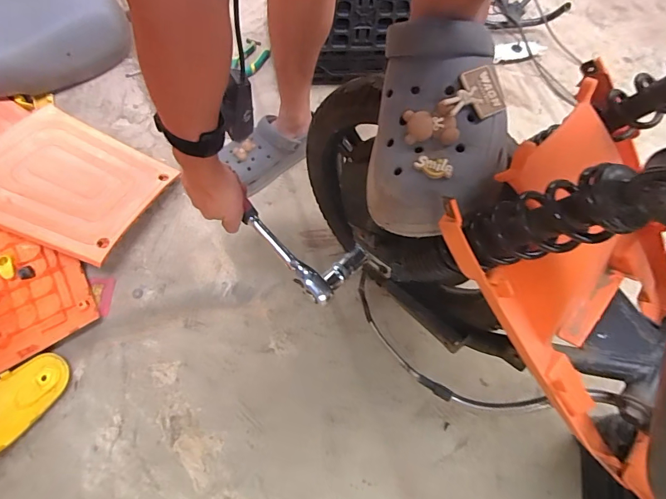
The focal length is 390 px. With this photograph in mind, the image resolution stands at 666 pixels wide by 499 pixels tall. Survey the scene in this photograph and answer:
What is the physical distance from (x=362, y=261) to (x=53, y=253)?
53.6 centimetres

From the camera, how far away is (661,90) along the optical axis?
1.080ft

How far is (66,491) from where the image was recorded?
20.91 inches

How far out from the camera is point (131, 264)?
0.67 m

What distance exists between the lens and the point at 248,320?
655mm

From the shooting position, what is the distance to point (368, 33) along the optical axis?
0.79m

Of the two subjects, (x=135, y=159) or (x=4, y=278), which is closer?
(x=4, y=278)

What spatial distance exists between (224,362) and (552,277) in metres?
0.49

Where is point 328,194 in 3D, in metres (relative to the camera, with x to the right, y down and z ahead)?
(-0.009, -0.090, 0.617)

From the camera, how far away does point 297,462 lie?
0.57 metres

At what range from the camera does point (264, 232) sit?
1.574 feet

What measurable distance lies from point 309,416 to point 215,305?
23.5 cm

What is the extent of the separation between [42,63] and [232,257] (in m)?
0.57

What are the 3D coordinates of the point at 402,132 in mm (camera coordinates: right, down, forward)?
(58, -100, 323)

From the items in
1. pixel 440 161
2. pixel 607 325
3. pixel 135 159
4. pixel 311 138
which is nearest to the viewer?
pixel 440 161

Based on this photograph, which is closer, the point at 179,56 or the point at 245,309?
the point at 179,56

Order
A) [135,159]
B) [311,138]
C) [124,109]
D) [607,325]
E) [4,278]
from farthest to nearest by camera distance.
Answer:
[124,109] > [135,159] > [4,278] > [311,138] > [607,325]

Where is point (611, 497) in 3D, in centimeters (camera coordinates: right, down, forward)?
(36.4, 32.4, 54.9)

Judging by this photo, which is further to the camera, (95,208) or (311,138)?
(95,208)

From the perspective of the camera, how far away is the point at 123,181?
0.69 m

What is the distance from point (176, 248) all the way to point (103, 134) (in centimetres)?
29.8

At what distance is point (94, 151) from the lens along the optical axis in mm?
720

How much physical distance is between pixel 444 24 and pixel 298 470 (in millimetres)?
581
